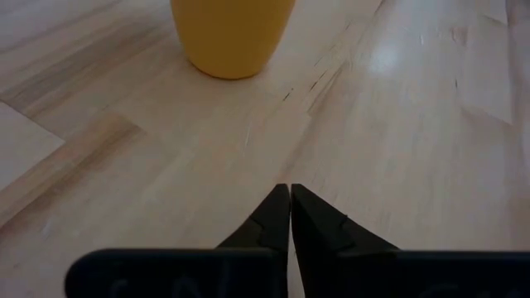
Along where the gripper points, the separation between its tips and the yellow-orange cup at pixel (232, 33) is 5.6 cm.
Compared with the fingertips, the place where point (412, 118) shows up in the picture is higher.
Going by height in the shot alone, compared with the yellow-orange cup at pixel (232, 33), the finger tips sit lower.
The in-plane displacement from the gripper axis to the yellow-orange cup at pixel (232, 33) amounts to 2.8 cm left and 6.6 cm up.
